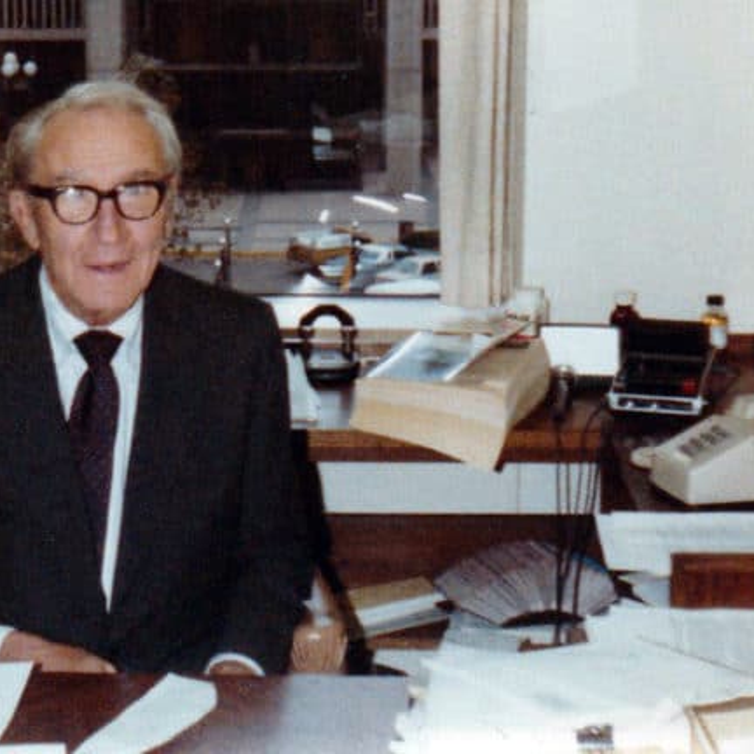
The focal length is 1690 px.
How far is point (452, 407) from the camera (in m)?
2.879
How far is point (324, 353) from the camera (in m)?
3.326
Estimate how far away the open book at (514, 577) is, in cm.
299.4
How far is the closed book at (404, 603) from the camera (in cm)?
312.1
